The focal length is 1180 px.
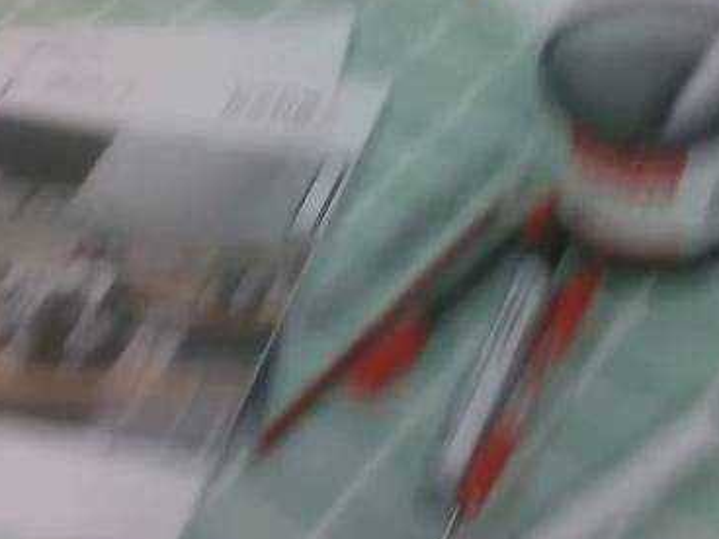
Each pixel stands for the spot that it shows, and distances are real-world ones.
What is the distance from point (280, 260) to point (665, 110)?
18.7 centimetres

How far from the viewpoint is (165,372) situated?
0.505 meters

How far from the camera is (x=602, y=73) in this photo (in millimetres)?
459

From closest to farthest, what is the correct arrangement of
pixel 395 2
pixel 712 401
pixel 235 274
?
pixel 712 401
pixel 235 274
pixel 395 2

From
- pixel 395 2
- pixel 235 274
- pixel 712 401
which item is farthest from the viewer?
pixel 395 2

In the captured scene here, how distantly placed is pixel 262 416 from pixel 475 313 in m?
0.098

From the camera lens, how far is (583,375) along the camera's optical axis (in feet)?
1.541

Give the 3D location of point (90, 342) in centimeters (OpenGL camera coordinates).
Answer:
(-11.6, -3.2, -52.4)

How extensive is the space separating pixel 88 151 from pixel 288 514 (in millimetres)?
245

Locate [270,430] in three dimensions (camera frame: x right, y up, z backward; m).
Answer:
(-0.035, -0.065, -0.478)

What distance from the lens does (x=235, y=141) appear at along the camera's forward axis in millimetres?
597

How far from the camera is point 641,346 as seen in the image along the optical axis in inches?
18.63

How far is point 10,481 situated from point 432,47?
11.92 inches

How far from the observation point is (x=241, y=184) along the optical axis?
57.4 centimetres

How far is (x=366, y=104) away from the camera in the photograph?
59.6 centimetres

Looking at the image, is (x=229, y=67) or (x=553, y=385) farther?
(x=229, y=67)

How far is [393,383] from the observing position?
0.485 metres

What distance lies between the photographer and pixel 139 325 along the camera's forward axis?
52.6 cm

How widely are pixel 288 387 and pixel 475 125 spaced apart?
0.558 ft

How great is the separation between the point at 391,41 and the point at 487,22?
53 mm

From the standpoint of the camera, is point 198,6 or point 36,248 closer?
point 36,248

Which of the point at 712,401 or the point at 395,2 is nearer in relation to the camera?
the point at 712,401

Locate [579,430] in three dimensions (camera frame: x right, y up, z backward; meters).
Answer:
(0.085, -0.062, -0.453)
